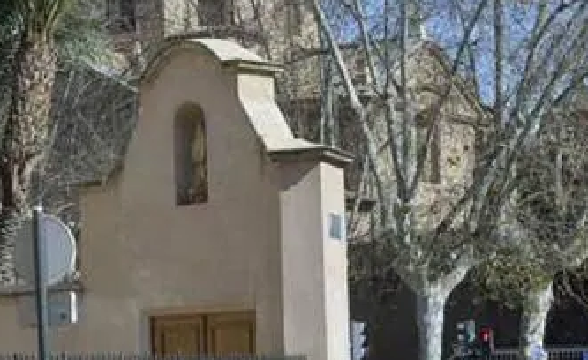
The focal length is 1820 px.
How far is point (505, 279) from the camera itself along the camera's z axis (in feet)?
136

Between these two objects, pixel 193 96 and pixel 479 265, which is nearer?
pixel 193 96

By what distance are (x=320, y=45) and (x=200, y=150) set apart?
42.1ft

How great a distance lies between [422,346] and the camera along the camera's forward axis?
3596cm

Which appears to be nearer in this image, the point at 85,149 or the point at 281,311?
the point at 281,311

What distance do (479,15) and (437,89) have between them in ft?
9.95

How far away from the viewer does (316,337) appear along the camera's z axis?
22.6 metres

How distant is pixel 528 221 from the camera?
38.6 meters

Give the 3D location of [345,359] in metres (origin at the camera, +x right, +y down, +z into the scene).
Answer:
(0.65, 2.28, 23.17)

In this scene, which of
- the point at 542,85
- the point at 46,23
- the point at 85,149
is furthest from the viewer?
the point at 85,149

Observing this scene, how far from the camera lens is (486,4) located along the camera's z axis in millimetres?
33090

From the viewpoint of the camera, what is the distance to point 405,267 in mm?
34909

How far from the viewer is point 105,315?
24007 millimetres

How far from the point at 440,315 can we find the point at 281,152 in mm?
13722

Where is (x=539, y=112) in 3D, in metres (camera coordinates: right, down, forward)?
(4.52, -1.25, 33.85)

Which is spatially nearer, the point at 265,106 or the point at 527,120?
the point at 265,106

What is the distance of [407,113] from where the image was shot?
113 ft

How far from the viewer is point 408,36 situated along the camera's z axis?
113 feet

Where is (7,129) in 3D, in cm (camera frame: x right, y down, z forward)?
(-466, -82, 2953)

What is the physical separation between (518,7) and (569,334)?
2983cm

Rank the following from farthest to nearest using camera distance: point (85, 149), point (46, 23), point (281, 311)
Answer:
point (85, 149)
point (46, 23)
point (281, 311)

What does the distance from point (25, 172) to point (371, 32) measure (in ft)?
28.0

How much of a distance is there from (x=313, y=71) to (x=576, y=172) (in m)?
5.96
